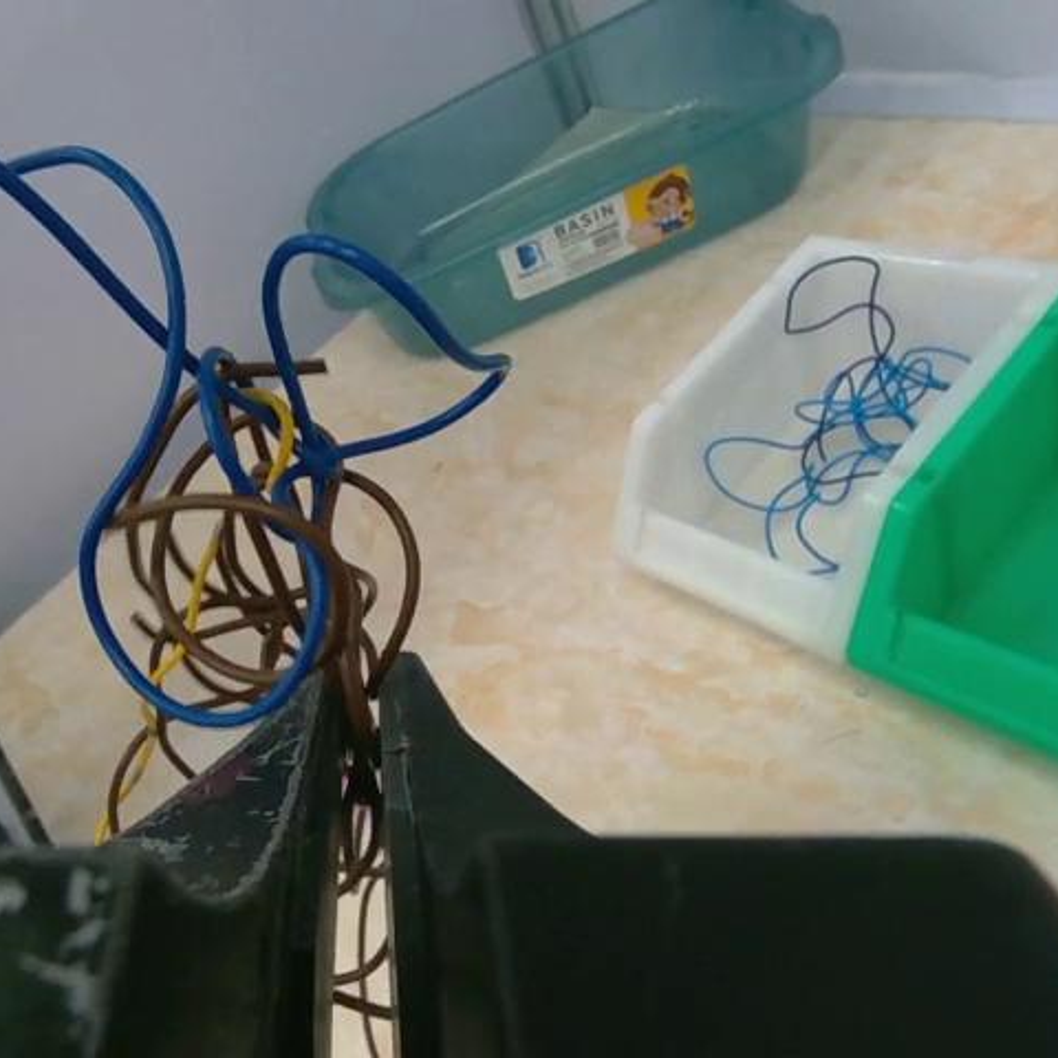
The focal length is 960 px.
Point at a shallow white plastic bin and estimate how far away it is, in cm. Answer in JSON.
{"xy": [968, 303], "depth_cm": 41.0}
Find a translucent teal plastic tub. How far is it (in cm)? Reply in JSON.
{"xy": [547, 225], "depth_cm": 59.4}
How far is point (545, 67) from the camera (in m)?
0.780
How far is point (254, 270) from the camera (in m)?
0.763
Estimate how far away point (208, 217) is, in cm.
72.7
